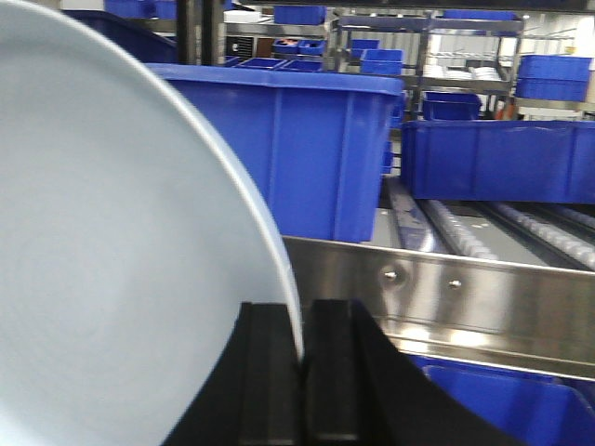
Operator: What distance separates the pale blue-white plate at pixel <112, 261> from the blue bin at pixel <297, 150>? I need it in cm. Leave out the unit.
Robot: 28.8
Operator: what is distance of the pale blue-white plate at pixel <112, 261> to the camera
I need it in cm. Leave out the unit.
Robot: 13.8
Operator: Which lies at the greater depth: the spot at <89, 404> or the spot at <350, 216>?
Robot: spot at <350, 216>
Operator: In this photo, does the blue bin at pixel <297, 150> lie less than 30 cm from the point the shot was taken from? True or false?
Robot: false
Operator: Could you estimate how far the spot at <29, 241> is from the camera? I need it in cm. Leave out the unit.
Robot: 14.1
